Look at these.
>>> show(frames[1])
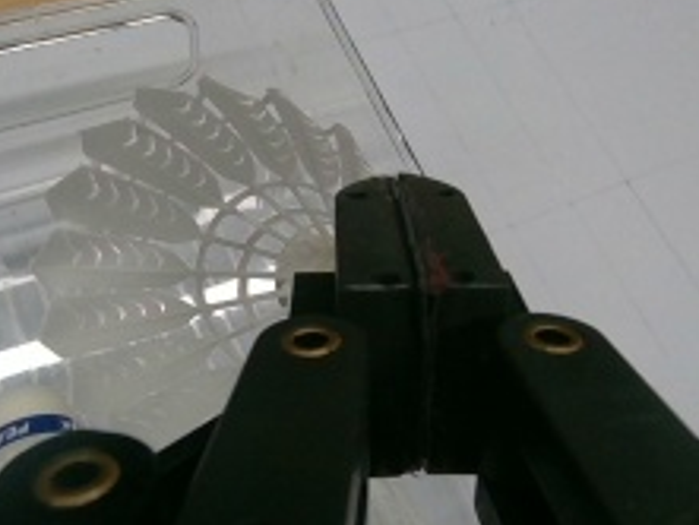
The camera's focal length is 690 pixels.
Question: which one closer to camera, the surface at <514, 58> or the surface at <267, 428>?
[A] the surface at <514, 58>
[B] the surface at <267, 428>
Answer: [B] the surface at <267, 428>

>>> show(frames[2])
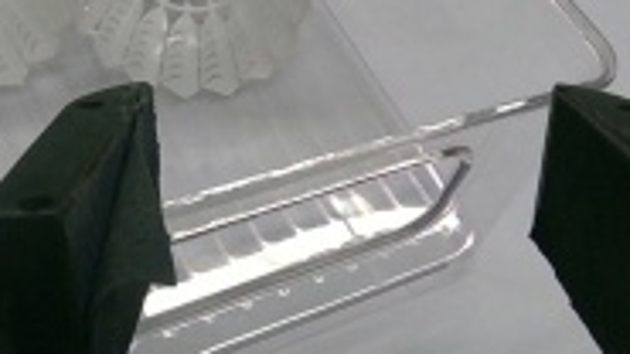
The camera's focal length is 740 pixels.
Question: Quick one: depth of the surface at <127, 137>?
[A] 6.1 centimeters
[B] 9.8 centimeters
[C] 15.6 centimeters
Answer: [B] 9.8 centimeters

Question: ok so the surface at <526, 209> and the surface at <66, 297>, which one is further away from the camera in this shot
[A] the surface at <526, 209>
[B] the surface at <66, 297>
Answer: [A] the surface at <526, 209>

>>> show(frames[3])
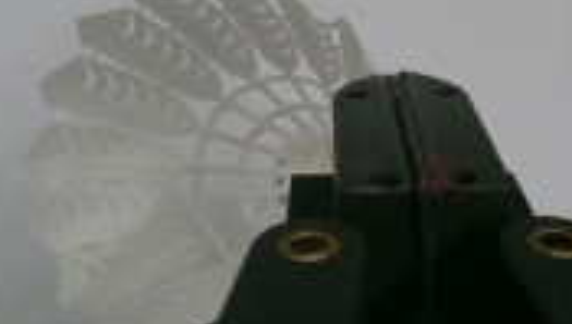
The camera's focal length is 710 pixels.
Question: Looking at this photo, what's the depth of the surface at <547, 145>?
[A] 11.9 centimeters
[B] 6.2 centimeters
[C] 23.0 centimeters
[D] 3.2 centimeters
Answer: [C] 23.0 centimeters

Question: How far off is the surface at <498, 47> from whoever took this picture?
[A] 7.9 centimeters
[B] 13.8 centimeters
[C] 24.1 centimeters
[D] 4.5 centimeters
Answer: [C] 24.1 centimeters

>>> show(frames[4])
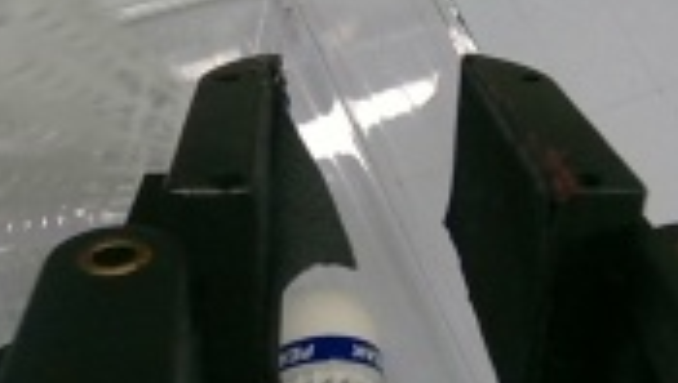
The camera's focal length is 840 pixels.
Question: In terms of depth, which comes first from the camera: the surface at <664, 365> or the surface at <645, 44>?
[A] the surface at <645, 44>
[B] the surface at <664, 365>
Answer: [B] the surface at <664, 365>

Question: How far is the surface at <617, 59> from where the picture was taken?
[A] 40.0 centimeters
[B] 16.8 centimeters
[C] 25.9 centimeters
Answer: [C] 25.9 centimeters

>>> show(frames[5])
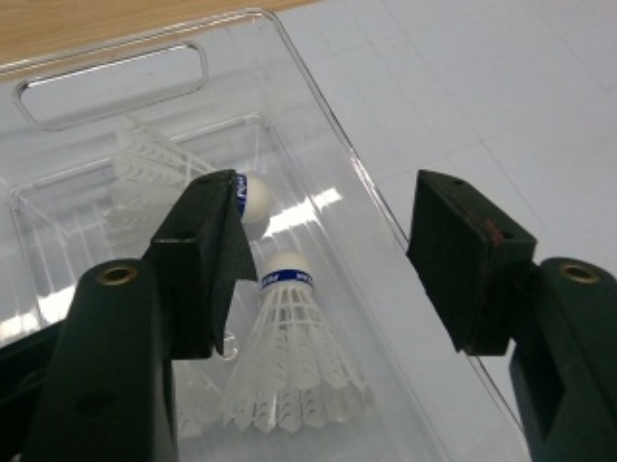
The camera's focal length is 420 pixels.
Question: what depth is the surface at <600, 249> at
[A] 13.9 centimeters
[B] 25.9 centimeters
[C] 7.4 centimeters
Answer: [B] 25.9 centimeters

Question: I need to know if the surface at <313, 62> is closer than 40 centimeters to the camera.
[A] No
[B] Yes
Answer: [B] Yes

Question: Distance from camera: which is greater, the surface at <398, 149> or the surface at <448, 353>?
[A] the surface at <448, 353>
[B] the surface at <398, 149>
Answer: [B] the surface at <398, 149>

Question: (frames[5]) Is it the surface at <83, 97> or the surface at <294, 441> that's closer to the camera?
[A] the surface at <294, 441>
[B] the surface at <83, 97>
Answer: [A] the surface at <294, 441>

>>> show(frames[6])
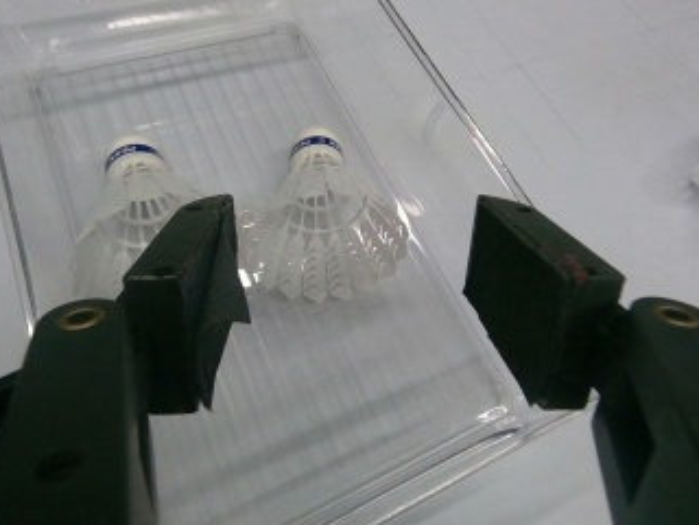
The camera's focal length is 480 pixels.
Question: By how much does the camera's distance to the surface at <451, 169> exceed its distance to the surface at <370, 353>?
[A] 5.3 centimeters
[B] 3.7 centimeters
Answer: [A] 5.3 centimeters

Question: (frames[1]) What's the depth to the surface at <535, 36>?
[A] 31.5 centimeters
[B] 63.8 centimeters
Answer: [A] 31.5 centimeters

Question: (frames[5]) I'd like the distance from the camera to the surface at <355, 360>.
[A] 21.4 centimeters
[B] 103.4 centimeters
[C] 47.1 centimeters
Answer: [A] 21.4 centimeters

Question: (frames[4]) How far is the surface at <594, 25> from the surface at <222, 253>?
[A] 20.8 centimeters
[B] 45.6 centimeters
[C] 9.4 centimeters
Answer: [A] 20.8 centimeters

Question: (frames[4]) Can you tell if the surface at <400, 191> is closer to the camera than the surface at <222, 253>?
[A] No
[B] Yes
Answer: [A] No

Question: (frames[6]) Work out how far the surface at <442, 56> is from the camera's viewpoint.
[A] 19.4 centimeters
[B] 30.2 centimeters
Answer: [B] 30.2 centimeters

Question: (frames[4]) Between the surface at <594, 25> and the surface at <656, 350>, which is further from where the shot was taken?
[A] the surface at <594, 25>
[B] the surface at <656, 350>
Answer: [A] the surface at <594, 25>

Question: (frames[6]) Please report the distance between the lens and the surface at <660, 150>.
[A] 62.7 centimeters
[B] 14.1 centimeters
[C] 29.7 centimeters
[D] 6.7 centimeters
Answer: [C] 29.7 centimeters

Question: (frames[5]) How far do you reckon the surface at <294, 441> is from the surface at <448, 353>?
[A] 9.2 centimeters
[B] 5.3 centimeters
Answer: [A] 9.2 centimeters

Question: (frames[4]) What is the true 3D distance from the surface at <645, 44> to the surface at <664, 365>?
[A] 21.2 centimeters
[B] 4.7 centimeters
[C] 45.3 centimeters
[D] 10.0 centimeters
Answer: [A] 21.2 centimeters

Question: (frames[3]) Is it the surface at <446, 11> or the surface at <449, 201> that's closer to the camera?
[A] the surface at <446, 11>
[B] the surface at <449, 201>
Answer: [B] the surface at <449, 201>

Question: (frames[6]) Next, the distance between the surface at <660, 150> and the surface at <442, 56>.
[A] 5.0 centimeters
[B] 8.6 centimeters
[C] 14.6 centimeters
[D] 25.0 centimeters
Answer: [C] 14.6 centimeters

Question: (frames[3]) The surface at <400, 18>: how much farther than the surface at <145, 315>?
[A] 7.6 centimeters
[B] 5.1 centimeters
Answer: [B] 5.1 centimeters

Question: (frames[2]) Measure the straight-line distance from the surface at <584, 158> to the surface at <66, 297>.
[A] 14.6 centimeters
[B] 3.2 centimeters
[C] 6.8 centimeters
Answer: [C] 6.8 centimeters

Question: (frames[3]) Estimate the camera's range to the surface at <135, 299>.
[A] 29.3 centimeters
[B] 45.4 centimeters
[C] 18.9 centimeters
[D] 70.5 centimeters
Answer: [C] 18.9 centimeters

